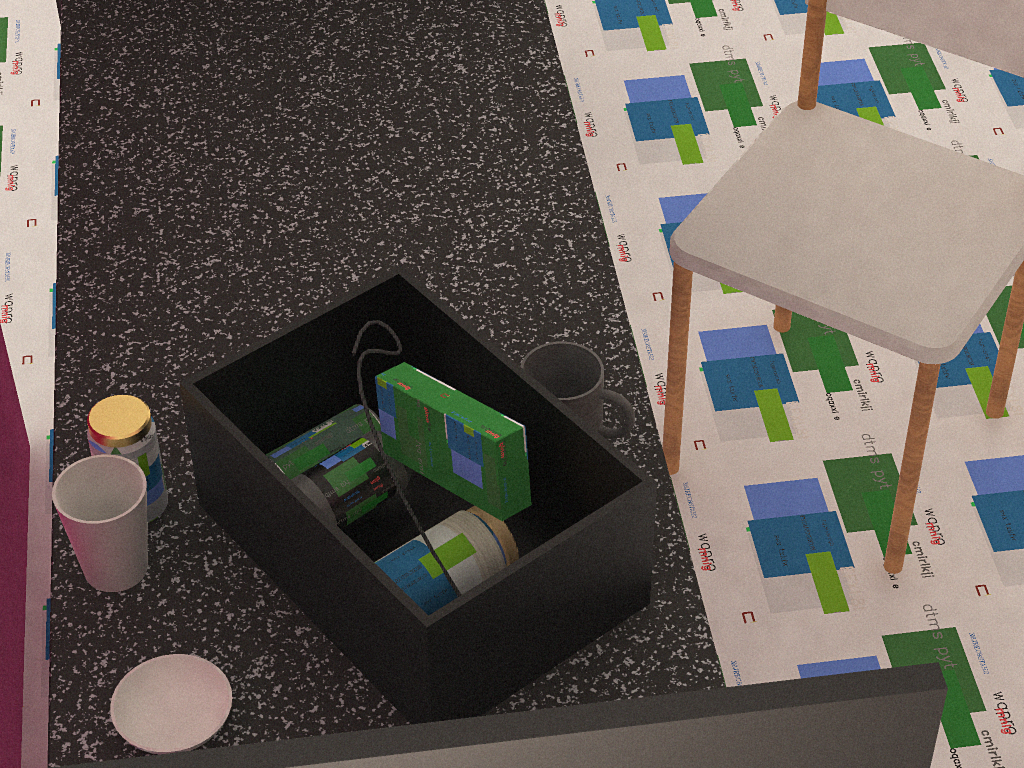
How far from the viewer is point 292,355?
206.8 cm

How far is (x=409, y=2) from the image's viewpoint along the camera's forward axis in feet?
8.97

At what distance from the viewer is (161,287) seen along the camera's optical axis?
2347mm

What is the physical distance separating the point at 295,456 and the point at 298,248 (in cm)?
39.4

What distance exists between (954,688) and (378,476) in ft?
4.21

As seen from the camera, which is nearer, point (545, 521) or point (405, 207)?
point (545, 521)

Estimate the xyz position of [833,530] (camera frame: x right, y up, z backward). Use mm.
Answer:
(487, -222, -3224)

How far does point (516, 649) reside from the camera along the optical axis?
1905 mm

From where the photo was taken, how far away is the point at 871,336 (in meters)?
2.88

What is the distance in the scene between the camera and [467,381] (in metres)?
2.09

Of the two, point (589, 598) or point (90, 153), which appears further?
point (90, 153)

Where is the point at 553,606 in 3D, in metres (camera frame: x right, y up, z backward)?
(0.037, -0.199, -1.906)

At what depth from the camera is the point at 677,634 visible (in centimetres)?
199.6

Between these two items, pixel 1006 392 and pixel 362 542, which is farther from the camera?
pixel 1006 392

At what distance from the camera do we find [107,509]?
2.05 meters

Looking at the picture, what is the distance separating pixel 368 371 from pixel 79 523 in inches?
13.98

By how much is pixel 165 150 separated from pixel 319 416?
0.53 meters

